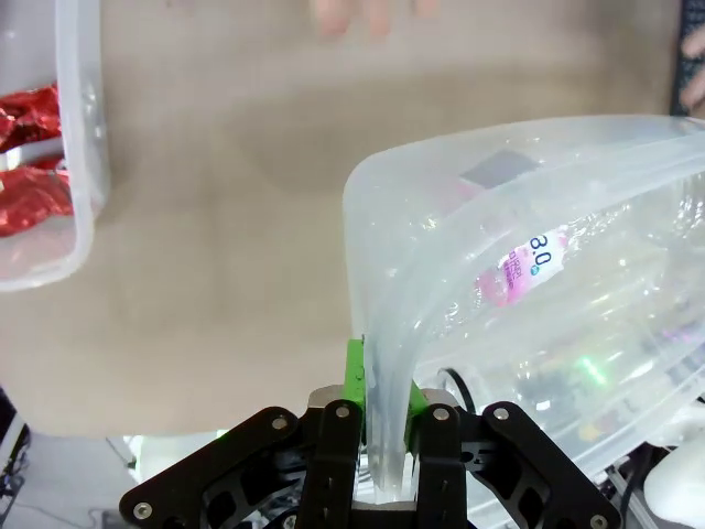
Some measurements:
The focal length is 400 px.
<question>Tell me the distance from the camera to the surface at (x=245, y=120). Measure in cm. Roughly is fine. Write numbers in words.</question>
<answer>twenty-eight centimetres</answer>
<question>Let me check the distance from the surface at (x=163, y=39) to the surface at (x=36, y=63). Measure in cm. Roughly is fine. Write numbers in words.</question>
<answer>twelve centimetres</answer>
<question>Camera-to-surface at (x=123, y=362) range? Measure in cm. Roughly is fine. Write numbers in words.</question>
<answer>thirty-six centimetres</answer>
<question>Estimate the camera's range to the surface at (x=660, y=96). Measure in cm. Roughly is fine. Write numbers in words.</question>
<answer>thirty-three centimetres</answer>
<question>What's the straight distance from the surface at (x=33, y=112) over to the surface at (x=660, y=96)? Measure in cm. Roughly is fine. Write numbers in words.</question>
<answer>sixty-one centimetres</answer>
<question>From the viewpoint of this shot, is the surface at (x=11, y=201) under 9 centimetres away? Answer yes or no.</question>
<answer>no</answer>
<question>What distance is the surface at (x=36, y=63) from the camera at? Measure in cm. Roughly is fine. Write numbers in words.</question>
<answer>twenty-two centimetres</answer>
<question>How far into the scene is the surface at (x=33, y=112), counting from the camera? Measure in cm. Roughly is fine. Write numbers in words.</question>
<answer>twenty-one centimetres</answer>
